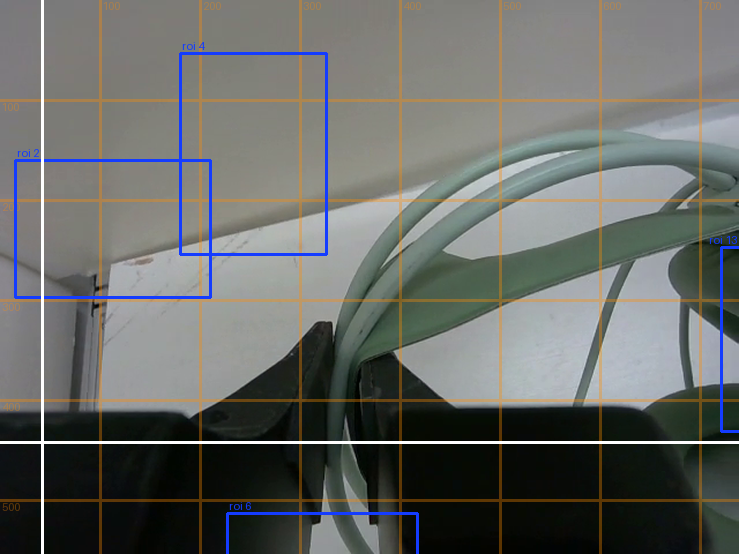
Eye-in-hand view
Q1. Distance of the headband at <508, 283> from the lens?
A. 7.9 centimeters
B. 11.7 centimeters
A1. B

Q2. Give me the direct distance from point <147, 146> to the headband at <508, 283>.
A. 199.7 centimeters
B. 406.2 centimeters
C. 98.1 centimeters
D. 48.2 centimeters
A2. D

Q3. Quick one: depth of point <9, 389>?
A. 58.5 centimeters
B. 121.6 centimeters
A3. A

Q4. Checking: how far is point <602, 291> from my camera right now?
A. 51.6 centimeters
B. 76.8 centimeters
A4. A

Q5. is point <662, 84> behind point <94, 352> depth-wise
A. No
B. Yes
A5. A

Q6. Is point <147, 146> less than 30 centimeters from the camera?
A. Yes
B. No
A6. B

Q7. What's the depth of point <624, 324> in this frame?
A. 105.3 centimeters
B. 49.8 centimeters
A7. B

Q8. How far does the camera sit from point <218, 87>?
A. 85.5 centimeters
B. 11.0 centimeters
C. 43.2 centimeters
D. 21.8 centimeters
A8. C

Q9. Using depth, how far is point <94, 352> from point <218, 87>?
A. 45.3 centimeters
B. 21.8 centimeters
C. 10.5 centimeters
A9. A

